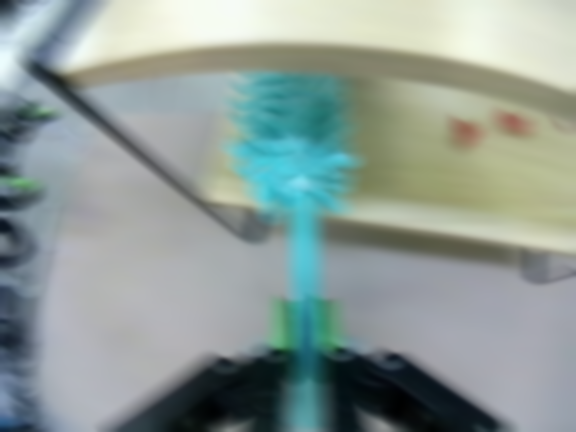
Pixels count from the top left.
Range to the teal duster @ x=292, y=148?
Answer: 0.149 m.
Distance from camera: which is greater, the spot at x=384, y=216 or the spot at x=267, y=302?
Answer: The spot at x=267, y=302.
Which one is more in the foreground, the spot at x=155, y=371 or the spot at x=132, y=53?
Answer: The spot at x=132, y=53.
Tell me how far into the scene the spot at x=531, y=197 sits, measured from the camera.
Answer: 0.203 m.
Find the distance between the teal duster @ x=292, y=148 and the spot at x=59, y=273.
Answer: 0.607 m.
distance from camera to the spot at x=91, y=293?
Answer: 0.507 m.
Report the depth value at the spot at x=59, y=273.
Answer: 0.547 m.
